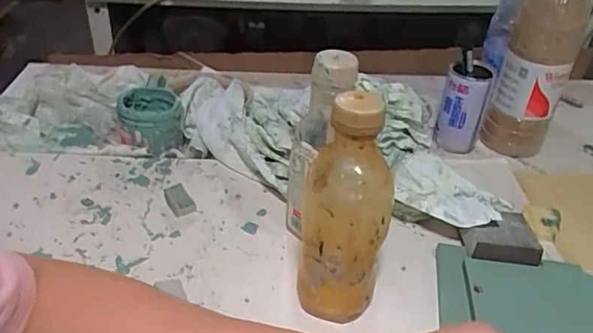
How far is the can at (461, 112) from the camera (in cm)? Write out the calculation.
Endpoints: (475, 59), (452, 152)
Real span ≈ 13.9 cm
Span in the image = sqrt((475 - 452)^2 + (152 - 59)^2) = 96 px
Focal length ≈ 500 px
Distance = focal length * real span / span in the image = 500 * 13.9 / 96 = 72.4 cm
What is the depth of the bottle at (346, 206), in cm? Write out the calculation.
Endpoints: (362, 91), (333, 321)
Real span ≈ 19.6 cm
Span in the image = sqrt((362 - 333)^2 + (321 - 91)^2) = 232 px
Distance = focal length * real span / span in the image = 500 * 19.6 / 232 = 42.2 cm
